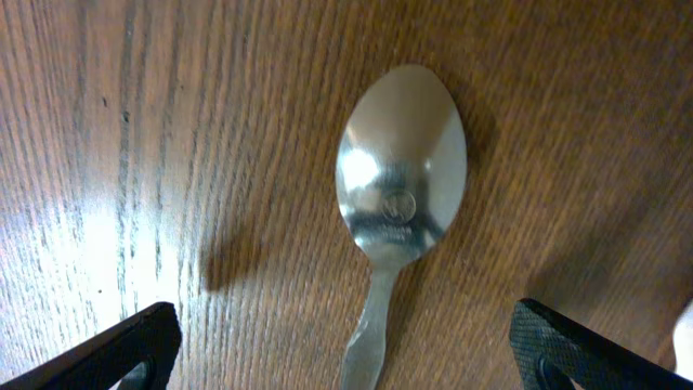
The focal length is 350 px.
- Does the photo show a wooden table?
- yes
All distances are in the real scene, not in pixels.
- Point (495, 205) to point (253, 333), how far? Say it as you would aloud.
- eight centimetres
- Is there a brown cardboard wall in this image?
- no
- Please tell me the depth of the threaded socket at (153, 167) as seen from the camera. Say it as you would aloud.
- threaded socket not found
